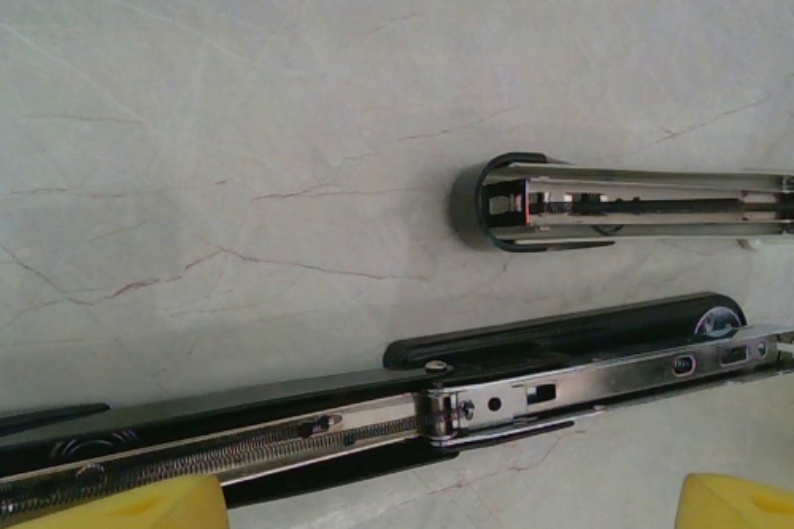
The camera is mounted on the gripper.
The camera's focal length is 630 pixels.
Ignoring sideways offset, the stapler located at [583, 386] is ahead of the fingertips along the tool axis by 8.3 centimeters.
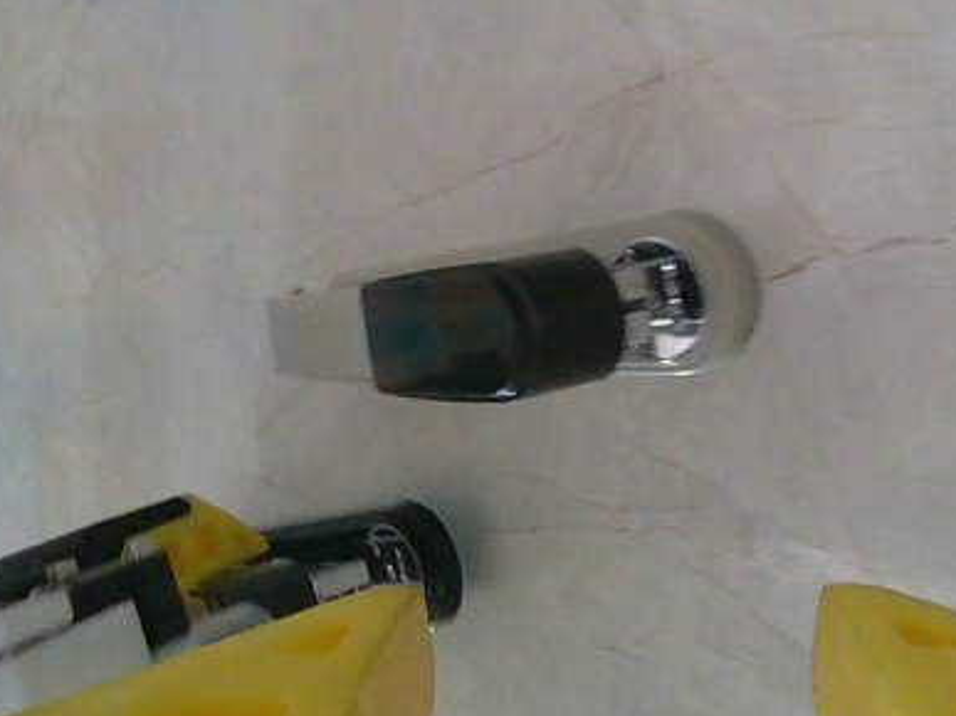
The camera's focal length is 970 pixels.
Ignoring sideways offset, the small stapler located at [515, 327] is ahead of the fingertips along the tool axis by 8.6 centimeters.
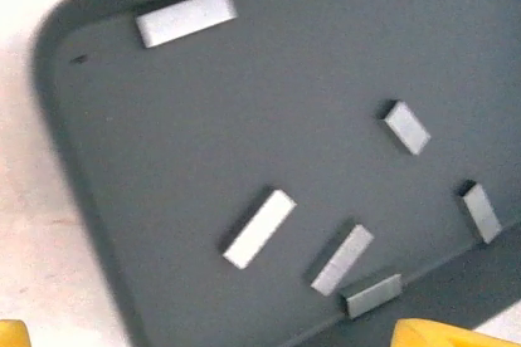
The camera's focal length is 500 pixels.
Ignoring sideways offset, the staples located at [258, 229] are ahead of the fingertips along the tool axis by 11.3 centimeters.
